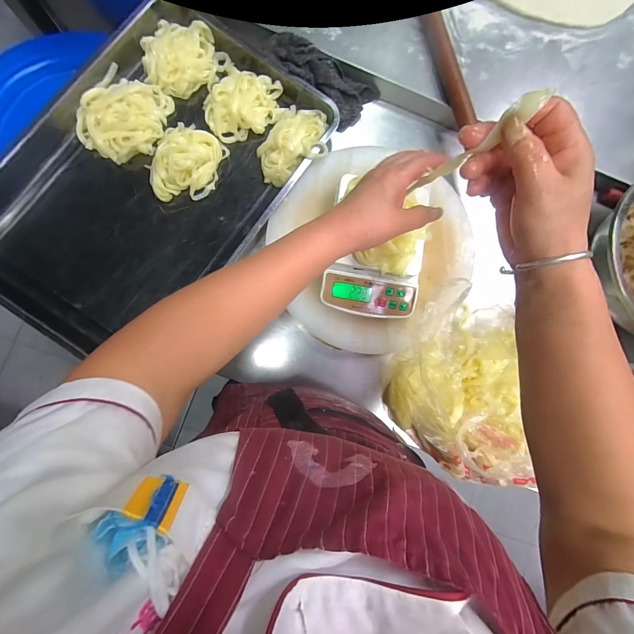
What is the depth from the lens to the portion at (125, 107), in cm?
55.3
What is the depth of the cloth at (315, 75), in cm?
57.9
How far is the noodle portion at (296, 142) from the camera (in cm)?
57.1
